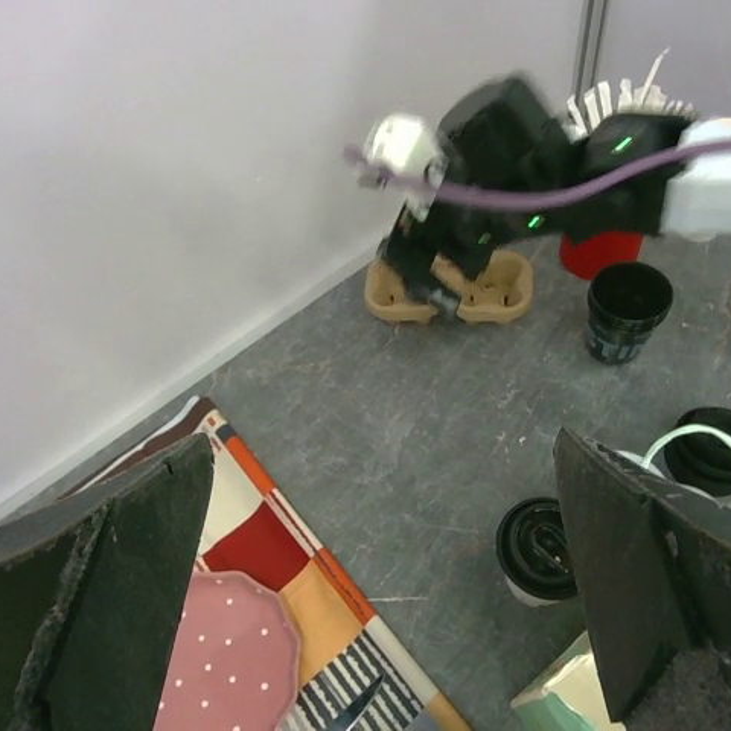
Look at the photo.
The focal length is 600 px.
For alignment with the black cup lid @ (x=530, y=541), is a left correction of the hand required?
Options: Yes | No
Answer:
No
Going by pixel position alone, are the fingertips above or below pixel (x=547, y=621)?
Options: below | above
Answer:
above
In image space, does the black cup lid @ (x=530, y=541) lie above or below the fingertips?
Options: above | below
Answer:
below
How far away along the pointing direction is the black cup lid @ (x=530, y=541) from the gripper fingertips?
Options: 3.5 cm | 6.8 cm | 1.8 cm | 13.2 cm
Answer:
13.2 cm
